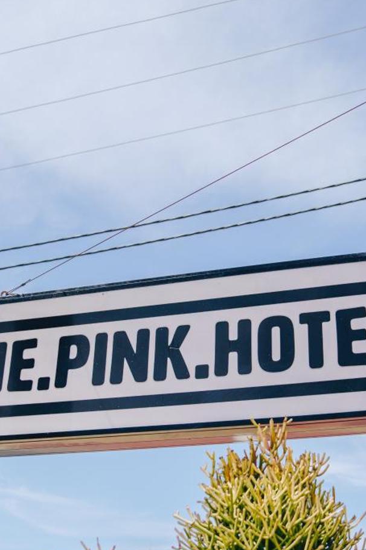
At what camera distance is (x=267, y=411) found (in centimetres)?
301

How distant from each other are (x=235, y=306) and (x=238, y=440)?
53 cm

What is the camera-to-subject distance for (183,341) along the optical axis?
323cm

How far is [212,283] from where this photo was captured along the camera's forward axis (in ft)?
10.9

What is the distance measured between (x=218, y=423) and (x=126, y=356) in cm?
49

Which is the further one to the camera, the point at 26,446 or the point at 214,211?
the point at 214,211

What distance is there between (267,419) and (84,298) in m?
0.97

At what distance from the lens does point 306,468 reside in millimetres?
2923

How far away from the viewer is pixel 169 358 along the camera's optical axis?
322 centimetres

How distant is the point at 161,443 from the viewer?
313cm

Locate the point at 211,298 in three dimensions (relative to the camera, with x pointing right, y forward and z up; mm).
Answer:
(115, 3296, -97)

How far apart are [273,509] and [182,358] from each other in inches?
28.4

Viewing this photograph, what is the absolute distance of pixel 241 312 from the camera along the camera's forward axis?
321 cm

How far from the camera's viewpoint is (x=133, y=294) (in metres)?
3.41

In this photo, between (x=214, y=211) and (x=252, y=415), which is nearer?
(x=252, y=415)

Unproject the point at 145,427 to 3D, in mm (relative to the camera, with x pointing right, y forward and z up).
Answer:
(-143, 3093, -581)

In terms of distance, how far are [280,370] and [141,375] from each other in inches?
21.7

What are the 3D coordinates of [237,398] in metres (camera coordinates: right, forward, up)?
(0.20, 3.04, -0.46)

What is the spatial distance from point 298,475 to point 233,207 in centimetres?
221

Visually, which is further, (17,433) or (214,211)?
(214,211)

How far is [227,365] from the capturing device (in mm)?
3118
